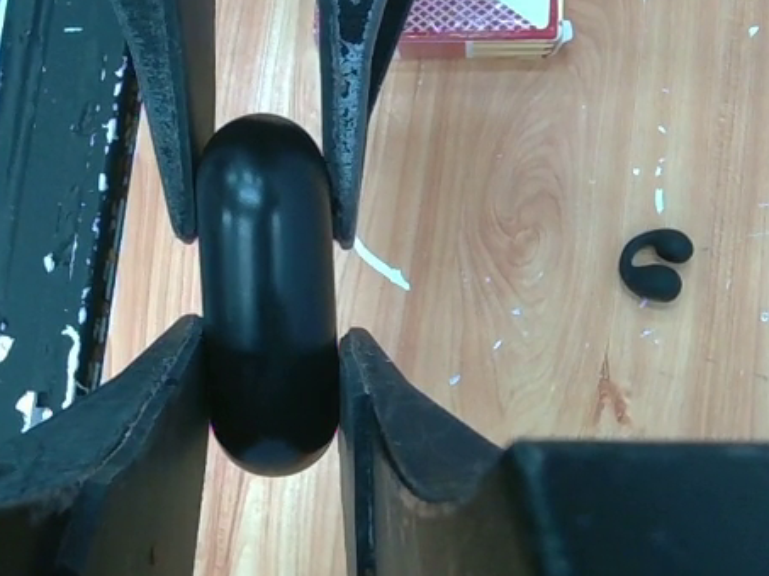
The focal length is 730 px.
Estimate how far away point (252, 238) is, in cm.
12.4
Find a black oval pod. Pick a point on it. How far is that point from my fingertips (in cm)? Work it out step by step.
Where the fingertips would meet: pixel (274, 341), depth ≈ 14.9 cm
Black oval pod: pixel (263, 180), depth ≈ 12.4 cm
Ahead = object depth − fingertip depth = 12.4 − 14.9 = -2.5 cm
Right of the fingertips ≈ -0.1 cm
Down from the fingertips ≈ -3.0 cm
Distance = √(ahead² + right² + down²) = √((-2.5)² + (-0.1)² + (-3.0)²) = 3.9 cm
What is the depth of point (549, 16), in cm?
26.0
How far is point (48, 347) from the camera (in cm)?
31.8
